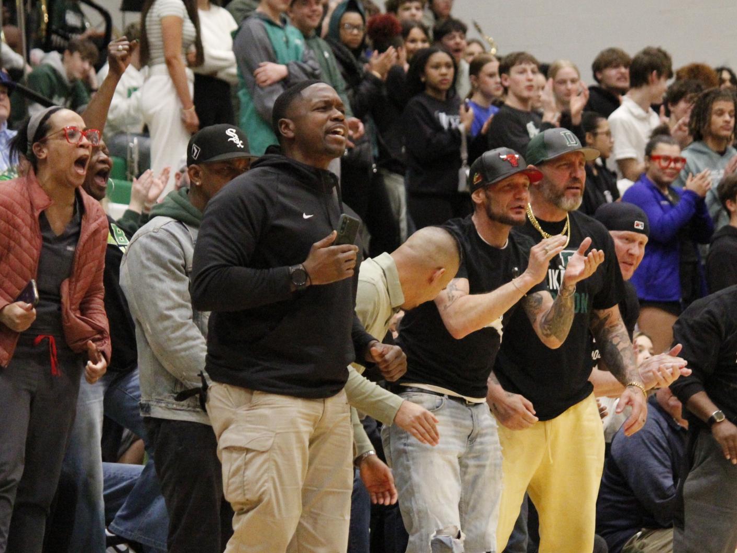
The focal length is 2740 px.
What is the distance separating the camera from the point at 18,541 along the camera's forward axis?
369 inches

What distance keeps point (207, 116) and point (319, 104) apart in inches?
296

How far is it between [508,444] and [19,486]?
5.52 ft

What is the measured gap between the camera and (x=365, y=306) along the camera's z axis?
29.0ft

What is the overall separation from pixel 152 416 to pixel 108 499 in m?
2.10

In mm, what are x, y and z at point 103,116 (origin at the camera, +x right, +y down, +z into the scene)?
(-1101, -664, 11373)

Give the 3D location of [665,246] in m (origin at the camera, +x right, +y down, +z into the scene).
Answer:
(1.63, -0.16, 14.96)

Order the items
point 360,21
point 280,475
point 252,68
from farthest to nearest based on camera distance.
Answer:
point 360,21 > point 252,68 > point 280,475

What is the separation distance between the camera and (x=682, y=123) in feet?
55.9

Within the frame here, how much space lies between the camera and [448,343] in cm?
919

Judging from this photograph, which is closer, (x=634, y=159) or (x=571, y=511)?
(x=571, y=511)

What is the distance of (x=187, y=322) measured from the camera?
8892mm

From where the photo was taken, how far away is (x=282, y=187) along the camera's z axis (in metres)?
7.75

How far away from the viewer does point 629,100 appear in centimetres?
1791

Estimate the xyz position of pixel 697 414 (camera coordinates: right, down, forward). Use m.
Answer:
(1.37, 0.57, 11.32)

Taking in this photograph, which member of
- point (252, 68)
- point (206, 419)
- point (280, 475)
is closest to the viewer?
point (280, 475)

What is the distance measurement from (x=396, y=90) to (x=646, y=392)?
6.98 m

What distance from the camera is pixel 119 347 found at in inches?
419

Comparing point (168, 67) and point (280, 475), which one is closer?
point (280, 475)

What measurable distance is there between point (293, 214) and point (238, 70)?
704 centimetres

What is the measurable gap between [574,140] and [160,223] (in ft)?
5.65

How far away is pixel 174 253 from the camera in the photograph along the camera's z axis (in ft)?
29.6

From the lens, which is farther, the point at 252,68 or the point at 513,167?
the point at 252,68
